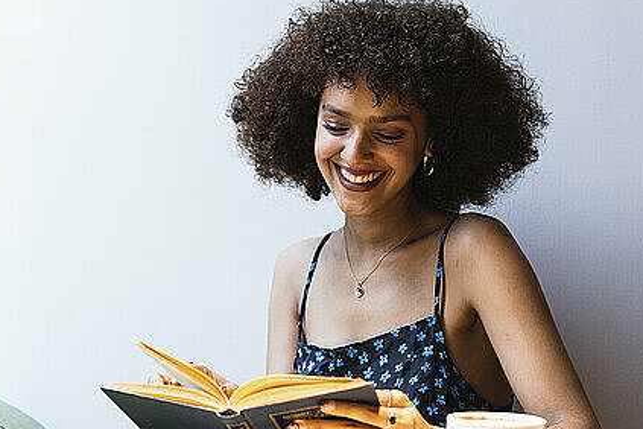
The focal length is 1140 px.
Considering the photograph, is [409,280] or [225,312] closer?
[409,280]

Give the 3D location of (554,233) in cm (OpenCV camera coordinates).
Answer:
(36, 3, 177)

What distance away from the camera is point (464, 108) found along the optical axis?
61.6 inches

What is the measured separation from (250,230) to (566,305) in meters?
0.52

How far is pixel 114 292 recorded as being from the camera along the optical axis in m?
1.92

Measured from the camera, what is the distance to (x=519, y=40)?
176cm

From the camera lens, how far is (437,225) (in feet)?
5.25

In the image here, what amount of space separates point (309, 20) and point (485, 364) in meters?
0.54

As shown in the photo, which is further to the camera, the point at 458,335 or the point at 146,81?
the point at 146,81

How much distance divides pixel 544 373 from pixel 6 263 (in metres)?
1.00

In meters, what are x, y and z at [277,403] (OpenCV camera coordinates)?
(-0.04, 0.18, 1.07)

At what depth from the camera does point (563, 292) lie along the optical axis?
5.81 ft

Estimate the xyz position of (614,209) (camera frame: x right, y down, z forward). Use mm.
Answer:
(440, -8, 1733)

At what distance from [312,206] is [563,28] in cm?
48

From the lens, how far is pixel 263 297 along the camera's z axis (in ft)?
6.16

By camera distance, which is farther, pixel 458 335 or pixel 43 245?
pixel 43 245

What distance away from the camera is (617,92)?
1.73 meters

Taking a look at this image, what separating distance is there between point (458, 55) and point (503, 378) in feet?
1.47

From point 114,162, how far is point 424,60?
644mm

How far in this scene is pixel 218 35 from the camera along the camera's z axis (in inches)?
74.5

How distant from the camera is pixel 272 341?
1723mm
